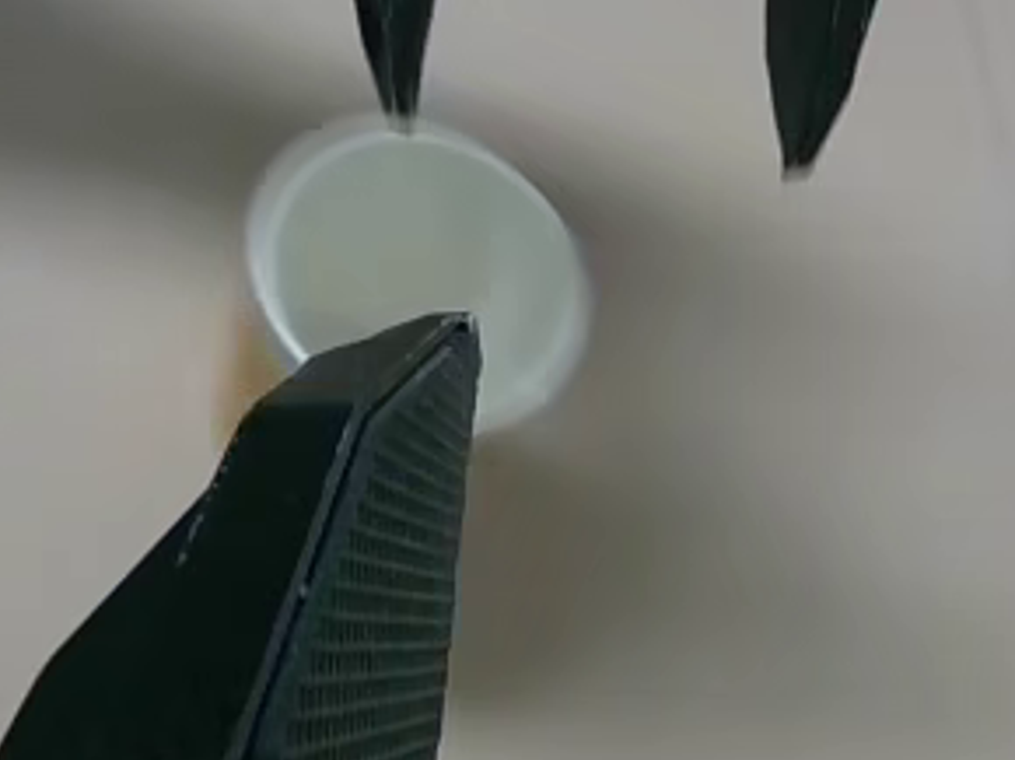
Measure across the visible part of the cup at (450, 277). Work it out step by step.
Real size ≈ 7.6 cm
Endpoints: (248, 235), (590, 307)
Apparent size = sqrt((590 - 248)^2 + (307 - 235)^2) = 349 px
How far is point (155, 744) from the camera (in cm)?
6.0
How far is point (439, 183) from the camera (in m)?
0.341
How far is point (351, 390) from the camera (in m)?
0.083
